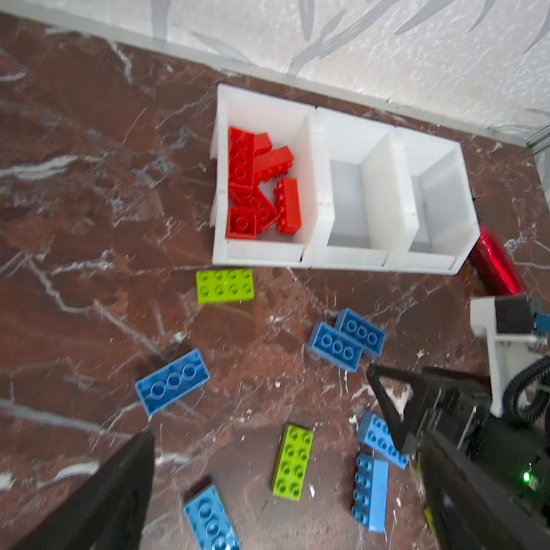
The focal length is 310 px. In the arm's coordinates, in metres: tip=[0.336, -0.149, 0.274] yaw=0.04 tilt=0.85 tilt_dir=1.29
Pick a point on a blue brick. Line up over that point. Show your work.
Blue brick: at (171, 382)
Spot straight below the gripper: (200, 405)
Error right in the image ≈ -0.032 m
Error up in the image ≈ 0.021 m
Image right, in the arm's axes = (cos(yaw), sin(yaw)) = (cos(0.04), sin(0.04)) = (0.999, 0.040)
Image up, in the arm's axes = (-sin(yaw), cos(yaw)) = (-0.040, 0.999)
Move = error right · image right + error up · image up = -0.032 · (0.999, 0.040) + 0.021 · (-0.040, 0.999) = (-0.033, 0.020) m
Goal = tip + move = (0.336, -0.149) + (-0.033, 0.020) = (0.303, -0.129) m
Distance to move = √((-0.033)² + 0.020²) = 0.039 m
Lined up before the move (within 0.02 m)? 0.039 ≥ 0.02, so no
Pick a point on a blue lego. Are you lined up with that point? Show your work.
Blue lego: at (330, 342)
Spot straight below the gripper: (200, 405)
Error right in the image ≈ 0.146 m
Error up in the image ≈ 0.064 m
Image right, in the arm's axes = (cos(yaw), sin(yaw)) = (cos(0.04), sin(0.04)) = (0.999, 0.040)
Image up, in the arm's axes = (-sin(yaw), cos(yaw)) = (-0.040, 0.999)
Move = error right · image right + error up · image up = 0.146 · (0.999, 0.040) + 0.064 · (-0.040, 0.999) = (0.143, 0.070) m
Goal = tip + move = (0.336, -0.149) + (0.143, 0.070) = (0.479, -0.079) m
Distance to move = √(0.143² + 0.070²) = 0.159 m
Lined up (within 0.02 m)? 0.159 ≥ 0.02, so no
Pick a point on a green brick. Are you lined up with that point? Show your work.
Green brick: at (296, 438)
Spot straight below the gripper: (200, 405)
Error right in the image ≈ 0.105 m
Error up in the image ≈ -0.034 m
Image right, in the arm's axes = (cos(yaw), sin(yaw)) = (cos(0.04), sin(0.04)) = (0.999, 0.040)
Image up, in the arm's axes = (-sin(yaw), cos(yaw)) = (-0.040, 0.999)
Move = error right · image right + error up · image up = 0.105 · (0.999, 0.040) + (-0.034) · (-0.040, 0.999) = (0.106, -0.030) m
Goal = tip + move = (0.336, -0.149) + (0.106, -0.030) = (0.442, -0.179) m
Distance to move = √(0.106² + (-0.030)²) = 0.110 m
Lined up (within 0.02 m)? 0.110 ≥ 0.02, so no
